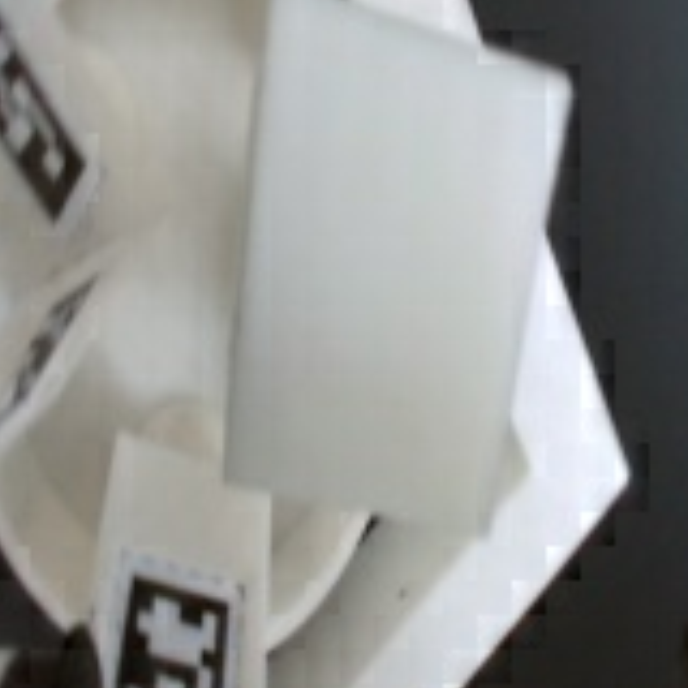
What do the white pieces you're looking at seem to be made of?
They look like smooth, hard plastic, though the blur makes it hard to be certain.
What is the depth value of the point at (x=126, y=32) in cm?
15.9
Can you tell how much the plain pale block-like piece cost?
No, I can't tell its price.
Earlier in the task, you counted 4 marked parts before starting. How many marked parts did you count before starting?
4 marked parts.
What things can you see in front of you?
I can see a plain pale block-like piece, other white parts with black-and-white square-patterned markers, a round white rim and a dark background surface.
